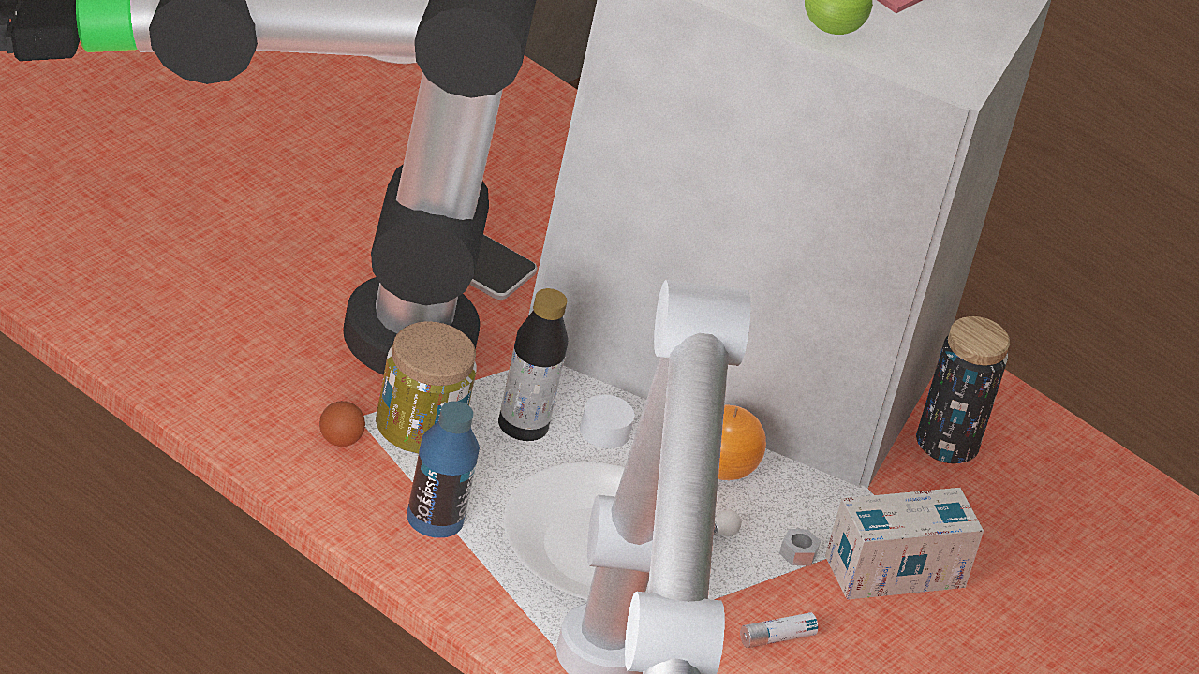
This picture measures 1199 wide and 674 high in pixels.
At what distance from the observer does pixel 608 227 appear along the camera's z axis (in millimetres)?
3997

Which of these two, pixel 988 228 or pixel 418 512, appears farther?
pixel 988 228

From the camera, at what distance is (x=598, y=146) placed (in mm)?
3948

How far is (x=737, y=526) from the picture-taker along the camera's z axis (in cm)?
395.4

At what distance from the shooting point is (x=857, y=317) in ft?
12.934

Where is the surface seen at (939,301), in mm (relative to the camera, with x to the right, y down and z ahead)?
(323, -33, 4027)

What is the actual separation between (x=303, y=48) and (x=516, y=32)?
210 millimetres

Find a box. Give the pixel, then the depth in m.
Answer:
(903, 543), 3.900 m

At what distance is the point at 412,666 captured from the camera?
5.093 metres

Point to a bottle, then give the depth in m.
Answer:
[535, 369], 3.962 m

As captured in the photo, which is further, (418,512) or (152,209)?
(152,209)

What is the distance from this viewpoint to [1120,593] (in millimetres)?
4004

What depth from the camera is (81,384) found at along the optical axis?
399.9cm

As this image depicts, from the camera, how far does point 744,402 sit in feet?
13.290

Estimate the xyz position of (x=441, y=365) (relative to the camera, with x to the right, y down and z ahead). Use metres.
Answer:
(-0.146, 0.026, 3.923)

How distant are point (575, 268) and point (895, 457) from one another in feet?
1.190

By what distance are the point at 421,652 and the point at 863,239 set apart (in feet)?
4.555

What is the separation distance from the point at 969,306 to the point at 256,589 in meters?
1.195

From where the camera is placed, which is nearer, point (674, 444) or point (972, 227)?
point (674, 444)
